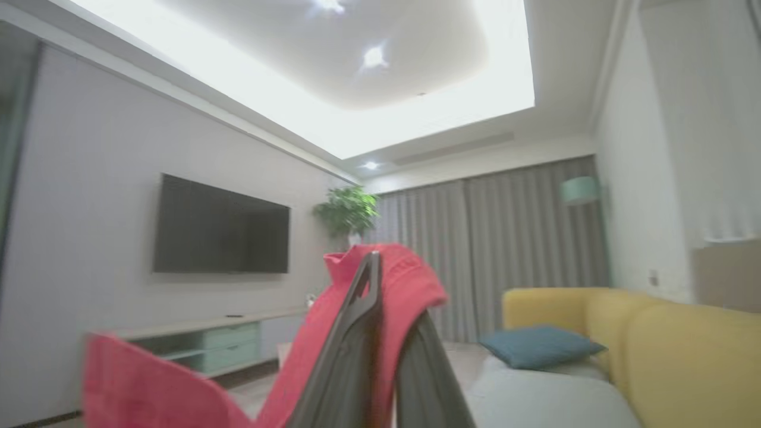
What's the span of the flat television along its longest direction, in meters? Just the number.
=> 1.18
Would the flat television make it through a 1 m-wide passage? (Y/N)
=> Y
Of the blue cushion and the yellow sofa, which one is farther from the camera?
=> blue cushion
